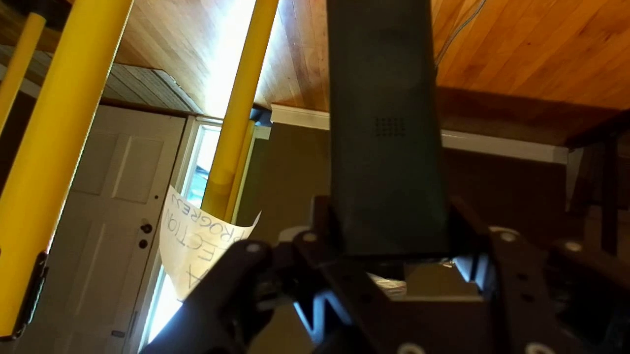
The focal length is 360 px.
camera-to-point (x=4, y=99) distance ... 5.4 ft
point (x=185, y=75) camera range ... 6.9 ft
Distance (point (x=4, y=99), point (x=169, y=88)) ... 2.8 ft
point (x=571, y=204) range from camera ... 6.7 ft
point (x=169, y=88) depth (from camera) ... 7.7 ft
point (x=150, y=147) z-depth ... 9.1 ft
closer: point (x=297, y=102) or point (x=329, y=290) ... Point (x=329, y=290)
